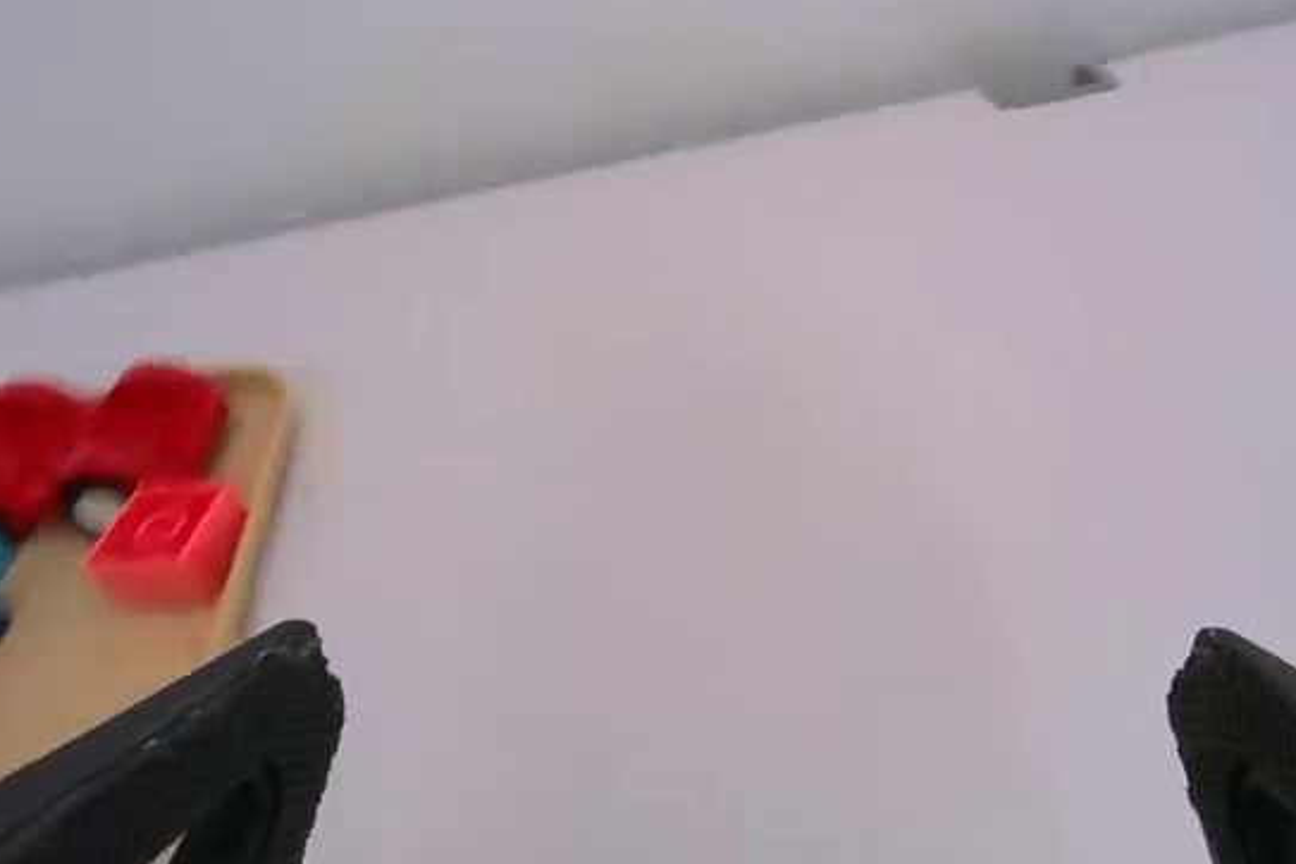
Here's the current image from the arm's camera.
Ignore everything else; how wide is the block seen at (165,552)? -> Roughly 3.8 cm.
